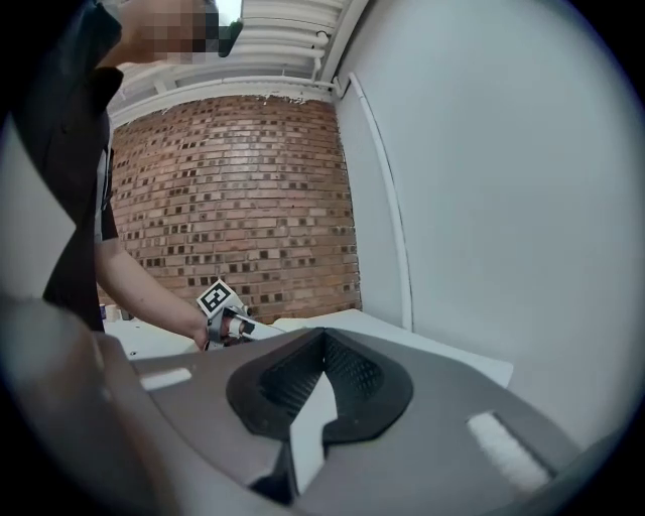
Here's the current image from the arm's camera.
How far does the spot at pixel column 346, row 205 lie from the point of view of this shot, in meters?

0.986 meters, roughly.

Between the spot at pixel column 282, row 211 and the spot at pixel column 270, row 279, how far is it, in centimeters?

Best guess: 40.3 centimeters.

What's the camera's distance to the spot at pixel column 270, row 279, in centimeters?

Approximately 80.9 centimeters.

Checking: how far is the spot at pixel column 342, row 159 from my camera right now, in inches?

39.9 inches or so.

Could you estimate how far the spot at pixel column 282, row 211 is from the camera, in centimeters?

Maybe 86.0 centimeters.

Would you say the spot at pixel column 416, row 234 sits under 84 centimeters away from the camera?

Yes

